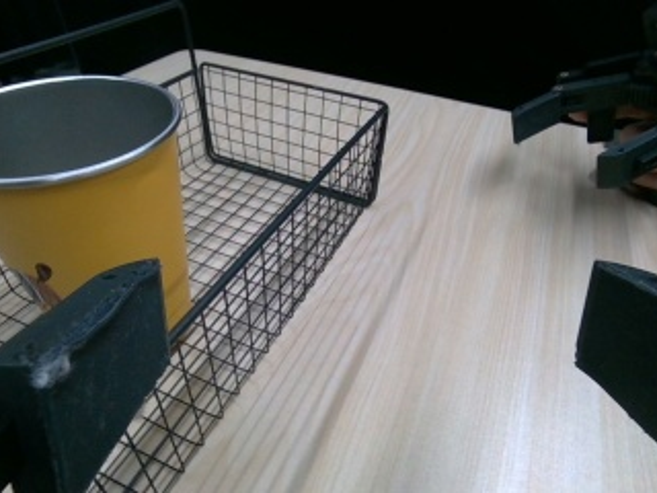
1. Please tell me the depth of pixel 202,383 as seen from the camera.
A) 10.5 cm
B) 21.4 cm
B) 21.4 cm
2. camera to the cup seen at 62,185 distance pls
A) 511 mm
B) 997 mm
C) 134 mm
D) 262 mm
C) 134 mm
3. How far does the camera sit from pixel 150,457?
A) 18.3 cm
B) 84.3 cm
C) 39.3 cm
A) 18.3 cm
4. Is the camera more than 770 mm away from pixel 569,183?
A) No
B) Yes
A) No
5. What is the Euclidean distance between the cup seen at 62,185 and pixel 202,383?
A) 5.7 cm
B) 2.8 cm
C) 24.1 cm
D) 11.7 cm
D) 11.7 cm
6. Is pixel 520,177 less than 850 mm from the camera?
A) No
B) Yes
B) Yes
